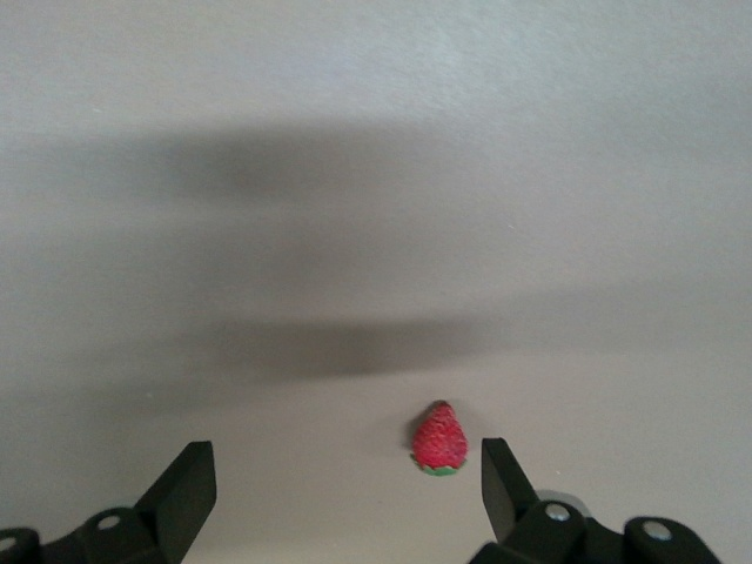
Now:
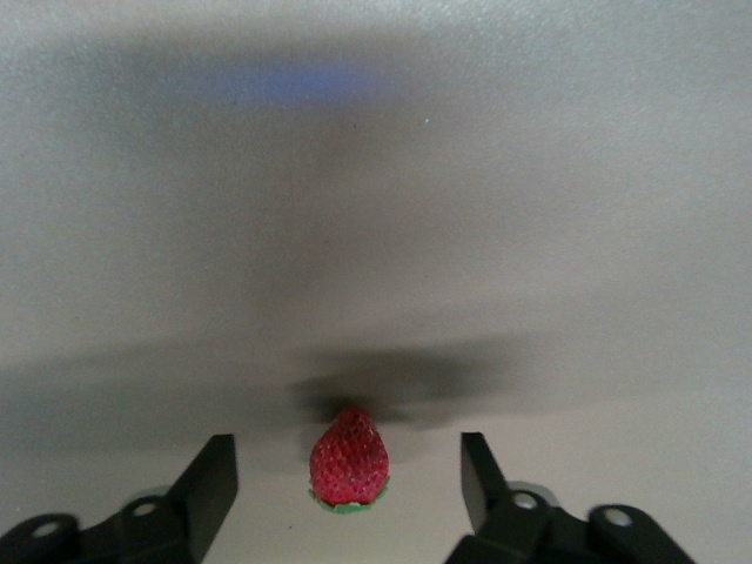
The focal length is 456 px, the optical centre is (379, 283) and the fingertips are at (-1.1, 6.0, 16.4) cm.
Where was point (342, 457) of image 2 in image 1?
[439, 435]
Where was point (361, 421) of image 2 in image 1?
[449, 413]
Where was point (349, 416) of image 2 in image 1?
[441, 409]
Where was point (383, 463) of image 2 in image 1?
[464, 443]
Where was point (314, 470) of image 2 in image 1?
[418, 444]
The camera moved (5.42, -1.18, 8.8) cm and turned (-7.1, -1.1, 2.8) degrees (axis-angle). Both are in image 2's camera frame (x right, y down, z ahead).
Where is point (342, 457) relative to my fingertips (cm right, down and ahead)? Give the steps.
In image 1: (439, 435)
Lens distortion: small
With the camera's turn undone = (439, 435) rotated by (7.1, 1.1, -2.8) degrees = (452, 372)
Parallax in x = 452 - 342 = 110 px
Pixels from centre = 452 - 379 = 73 px
Depth = (focal length × move right - pixels from centre × move ahead) / parallax = (456 × 5.42 - 73 × 8.8) / 110 = (2471.52 - 642.4) / 110 = 1829.12 / 110 = 16.6 cm
Right of the camera = (x - centre x) × depth / focal length = (342 - 379) × 16.6 / 456 = -1.3 cm
Down from the camera = (y - centre y) × depth / focal length = (457 - 283) × 16.6 / 456 = 6.3 cm
From the fingertips = (right, down, depth) - fingertips = (-1.3, 6.3, 16.6) - (-1.1, 6.0, 16.4) = (-0.2, 0.3, 0.2) cm
Between the fingers? yes
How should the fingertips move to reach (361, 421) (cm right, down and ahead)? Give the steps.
In image 1: (449, 413)
Lens distortion: small
With the camera's turn undone = (449, 413) rotated by (7.1, 1.1, -2.8) degrees = (461, 350)
Parallax in x = 461 - 361 = 100 px
Pixels from centre = 461 - 379 = 82 px
Depth = (focal length × move right - pixels from centre × move ahead) / parallax = (456 × 5.42 - 82 × 8.8) / 100 = (2471.52 - 721.6) / 100 = 1749.92 / 100 = 17.5 cm
Right of the camera = (x - centre x) × depth / focal length = (361 - 379) × 17.5 / 456 = -0.7 cm
Down from the camera = (y - centre y) × depth / focal length = (421 - 283) × 17.5 / 456 = 5.3 cm
From the fingertips = (right, down, depth) - fingertips = (-0.7, 5.3, 17.5) - (-1.1, 6.0, 16.4) = (0.4, -0.7, 1.1) cm
Between the fingers? maybe
